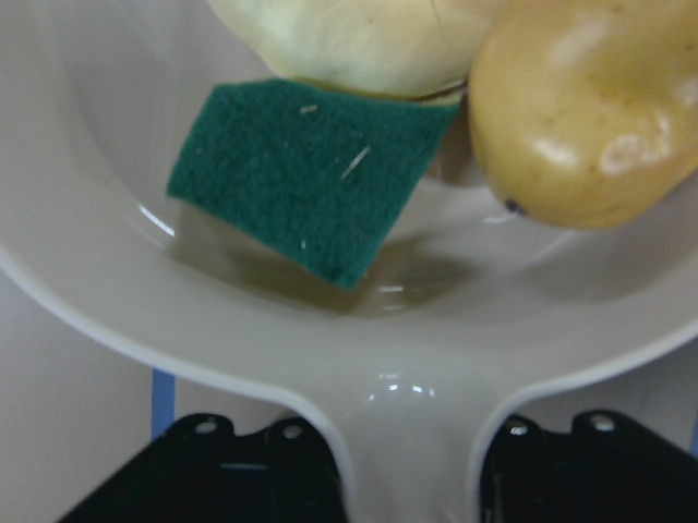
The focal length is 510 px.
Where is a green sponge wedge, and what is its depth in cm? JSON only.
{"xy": [313, 169], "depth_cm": 15.0}
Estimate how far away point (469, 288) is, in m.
0.171
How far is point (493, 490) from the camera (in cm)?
9.6
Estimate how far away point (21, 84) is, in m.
0.152
